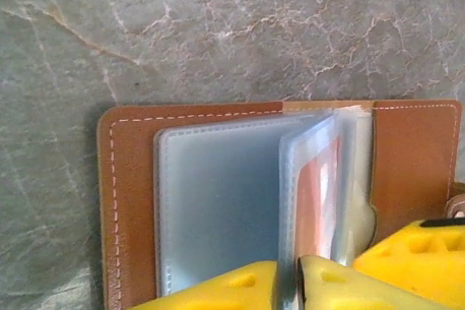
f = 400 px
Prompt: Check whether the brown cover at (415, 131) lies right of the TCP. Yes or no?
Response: yes

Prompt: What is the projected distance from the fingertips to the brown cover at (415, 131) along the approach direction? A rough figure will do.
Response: 3 in

